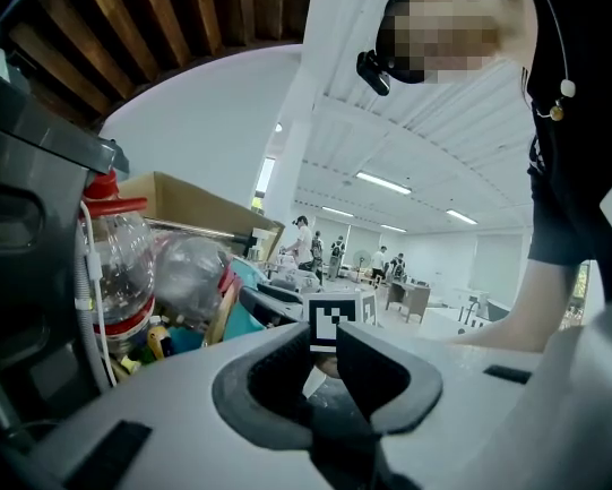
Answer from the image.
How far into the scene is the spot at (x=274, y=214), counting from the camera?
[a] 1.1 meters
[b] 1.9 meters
b
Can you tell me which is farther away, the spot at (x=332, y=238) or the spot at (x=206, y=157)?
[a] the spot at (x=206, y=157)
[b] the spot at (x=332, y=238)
b
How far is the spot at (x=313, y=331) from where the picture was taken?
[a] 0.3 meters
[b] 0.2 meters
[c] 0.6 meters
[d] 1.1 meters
b
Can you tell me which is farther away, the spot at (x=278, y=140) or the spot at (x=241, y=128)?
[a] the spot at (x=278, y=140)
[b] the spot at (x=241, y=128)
a
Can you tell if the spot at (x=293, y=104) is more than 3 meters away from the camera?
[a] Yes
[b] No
b
